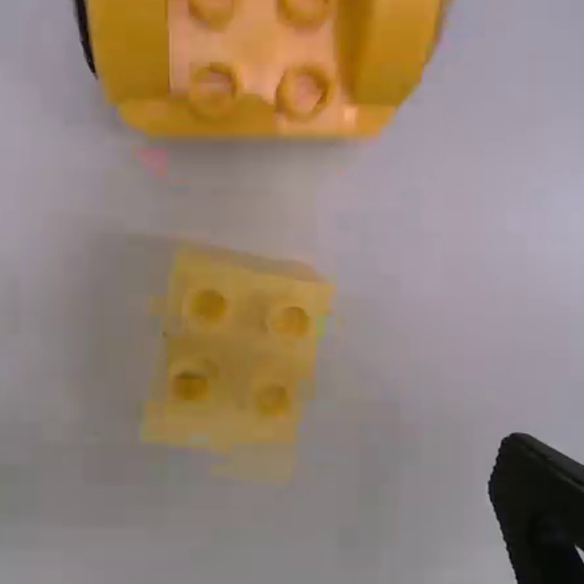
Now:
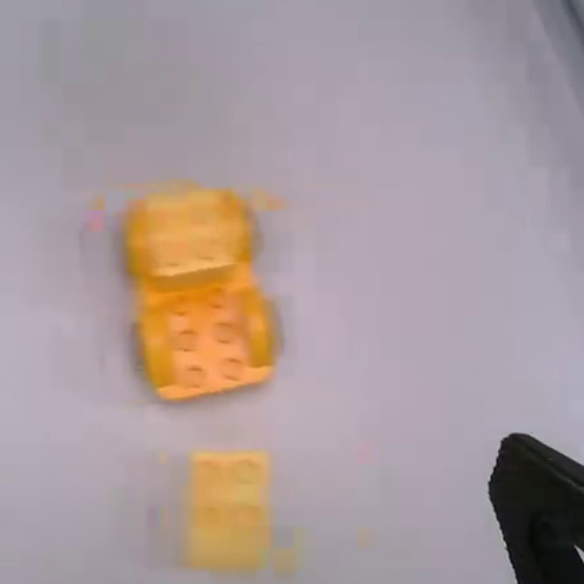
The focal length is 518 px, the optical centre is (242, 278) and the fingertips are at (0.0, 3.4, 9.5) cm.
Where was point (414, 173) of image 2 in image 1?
out of view
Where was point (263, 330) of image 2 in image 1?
[431, 10]
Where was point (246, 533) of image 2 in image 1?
[258, 421]
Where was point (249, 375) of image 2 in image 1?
[334, 120]
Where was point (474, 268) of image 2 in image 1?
out of view
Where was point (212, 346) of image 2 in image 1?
[267, 28]
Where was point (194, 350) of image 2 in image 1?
[224, 29]
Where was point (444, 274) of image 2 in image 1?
out of view
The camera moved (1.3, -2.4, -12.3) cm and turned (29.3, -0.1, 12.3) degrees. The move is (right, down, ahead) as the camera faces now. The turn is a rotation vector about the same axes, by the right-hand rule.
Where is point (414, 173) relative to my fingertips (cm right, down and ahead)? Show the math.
Match in image 1: out of view, so can't triangulate
Depth ≈ 28.0 cm
Right of the camera = (x - centre x) * depth / focal length = (414 - 242) * 28.0 / 518 = 9.3 cm
Down from the camera = (y - centre y) * depth / focal length = (173 - 278) * 28.0 / 518 = -5.7 cm
Offset = (right, down, depth) - fingertips = (9.3, -5.7, 28.0) - (0.0, 3.4, 9.5) = (9.3, -9.1, 18.5) cm
Would closing now pinch that exact spot? no
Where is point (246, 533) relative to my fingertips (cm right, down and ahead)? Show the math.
Match in image 1: (258, 421)
Lens distortion: small
Without the rotation = (258, 421) rotated by (-29.3, 0.1, -12.3) degrees = (341, 778)
Disparity in y = 778 - 533 = 245 px
Pixels from centre = 778 - 278 = 500 px
Depth = (focal length * move down - pixels from centre * move ahead) / disparity = (518 * (-2.4) - 500 * (-12.3)) / 245 = (-1243.2 - (-6150)) / 245 = 4906.8 / 245 = 20.0 cm
Right of the camera = (x - centre x) * depth / focal length = (246 - 242) * 20.0 / 518 = 0.2 cm
Down from the camera = (y - centre y) * depth / focal length = (533 - 278) * 20.0 / 518 = 9.8 cm
Offset = (right, down, depth) - fingertips = (0.2, 9.8, 20.0) - (0.0, 3.4, 9.5) = (0.2, 6.4, 10.5) cm
Would closing now pinch that exact spot? no
